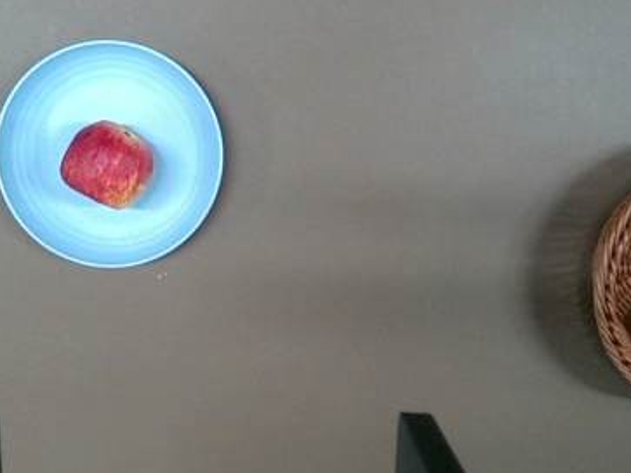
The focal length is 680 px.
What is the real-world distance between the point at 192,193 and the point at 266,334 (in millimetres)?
153

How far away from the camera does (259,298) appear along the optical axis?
63.6 cm

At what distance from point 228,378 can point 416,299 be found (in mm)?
193

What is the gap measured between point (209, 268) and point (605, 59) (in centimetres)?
41.1

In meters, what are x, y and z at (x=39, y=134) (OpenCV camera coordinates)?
(-0.245, -0.090, 0.571)

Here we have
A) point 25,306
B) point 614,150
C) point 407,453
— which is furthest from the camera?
point 614,150

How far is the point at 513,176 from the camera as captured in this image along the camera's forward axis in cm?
64.7

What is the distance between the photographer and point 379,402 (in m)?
0.672

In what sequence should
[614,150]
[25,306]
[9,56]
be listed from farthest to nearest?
[614,150], [25,306], [9,56]

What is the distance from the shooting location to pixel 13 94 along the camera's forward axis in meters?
0.549

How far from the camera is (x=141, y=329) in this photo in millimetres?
626

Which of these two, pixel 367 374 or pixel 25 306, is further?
pixel 367 374

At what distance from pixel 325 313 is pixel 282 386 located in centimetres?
8.3

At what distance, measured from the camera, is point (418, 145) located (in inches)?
24.75

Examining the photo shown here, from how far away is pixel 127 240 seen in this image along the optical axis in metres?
0.595

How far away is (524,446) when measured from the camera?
0.701 m

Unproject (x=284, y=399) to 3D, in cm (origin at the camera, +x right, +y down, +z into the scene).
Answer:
(-3.1, 15.6, 65.8)

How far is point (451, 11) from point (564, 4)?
10.4cm

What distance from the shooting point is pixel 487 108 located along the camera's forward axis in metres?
0.631

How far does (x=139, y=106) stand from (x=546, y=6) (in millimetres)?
377

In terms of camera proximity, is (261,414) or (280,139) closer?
(280,139)

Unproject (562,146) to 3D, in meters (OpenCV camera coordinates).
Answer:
(0.227, -0.084, 0.648)
